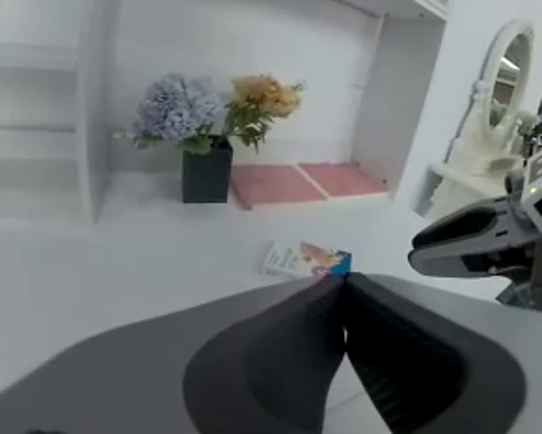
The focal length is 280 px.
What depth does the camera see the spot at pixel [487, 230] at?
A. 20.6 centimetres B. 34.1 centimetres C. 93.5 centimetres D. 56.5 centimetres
A
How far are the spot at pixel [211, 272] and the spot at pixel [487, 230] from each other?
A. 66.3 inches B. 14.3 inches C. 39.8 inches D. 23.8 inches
B
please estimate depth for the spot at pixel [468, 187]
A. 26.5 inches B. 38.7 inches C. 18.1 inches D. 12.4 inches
B
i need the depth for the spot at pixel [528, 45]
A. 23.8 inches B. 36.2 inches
B
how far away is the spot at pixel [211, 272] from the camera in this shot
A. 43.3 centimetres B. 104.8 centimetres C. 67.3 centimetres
A
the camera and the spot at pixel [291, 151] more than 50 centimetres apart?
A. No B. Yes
B
